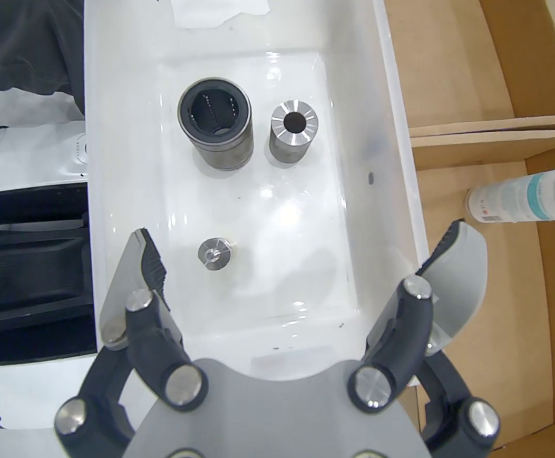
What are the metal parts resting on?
They are resting on the bottom of a shiny white tray.
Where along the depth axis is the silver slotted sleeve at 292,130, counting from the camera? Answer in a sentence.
It's 20.6 centimetres away.
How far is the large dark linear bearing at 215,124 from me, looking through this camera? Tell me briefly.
Close to 22.8 centimetres.
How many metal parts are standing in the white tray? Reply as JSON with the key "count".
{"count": 3}
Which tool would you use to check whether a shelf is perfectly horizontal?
A spirit level
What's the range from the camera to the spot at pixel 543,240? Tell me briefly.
Depth: 24.9 centimetres.
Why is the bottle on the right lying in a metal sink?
It isn't; it's in a cardboard box.
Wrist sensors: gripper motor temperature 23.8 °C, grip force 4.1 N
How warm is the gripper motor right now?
23.8 °C
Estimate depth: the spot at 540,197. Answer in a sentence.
It's 17.3 centimetres away.
